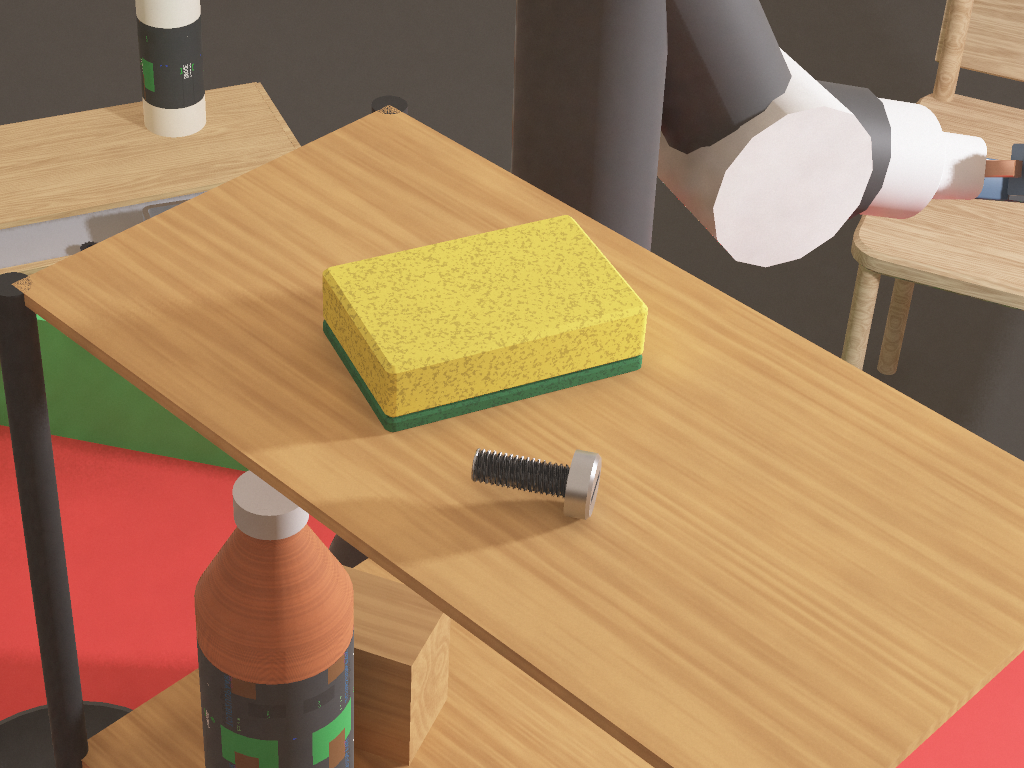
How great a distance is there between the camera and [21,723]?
4.131ft

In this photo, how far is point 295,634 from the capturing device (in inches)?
32.31

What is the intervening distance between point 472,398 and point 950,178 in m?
0.484

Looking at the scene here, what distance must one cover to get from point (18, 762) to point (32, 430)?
506mm

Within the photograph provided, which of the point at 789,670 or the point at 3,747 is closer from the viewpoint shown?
the point at 789,670

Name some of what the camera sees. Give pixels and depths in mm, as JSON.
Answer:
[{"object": "bolt", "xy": [544, 477], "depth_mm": 687}, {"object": "bottle", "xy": [275, 641], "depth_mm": 819}]

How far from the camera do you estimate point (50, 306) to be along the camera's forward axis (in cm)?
77.1

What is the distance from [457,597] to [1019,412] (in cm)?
239.5

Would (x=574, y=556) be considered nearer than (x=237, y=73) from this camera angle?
Yes

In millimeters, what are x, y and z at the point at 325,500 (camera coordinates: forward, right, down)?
(693, -63, 39)

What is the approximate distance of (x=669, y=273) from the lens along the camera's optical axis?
0.807 metres

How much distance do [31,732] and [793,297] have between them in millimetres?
2032

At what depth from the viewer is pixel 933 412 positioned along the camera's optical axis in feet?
2.449

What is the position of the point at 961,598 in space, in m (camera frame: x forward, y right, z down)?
(0.671, 0.147, 0.070)

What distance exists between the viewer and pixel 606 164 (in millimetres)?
982

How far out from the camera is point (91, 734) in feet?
4.177

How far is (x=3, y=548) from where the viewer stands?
1437 mm

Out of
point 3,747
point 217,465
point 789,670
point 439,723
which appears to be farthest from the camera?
point 217,465
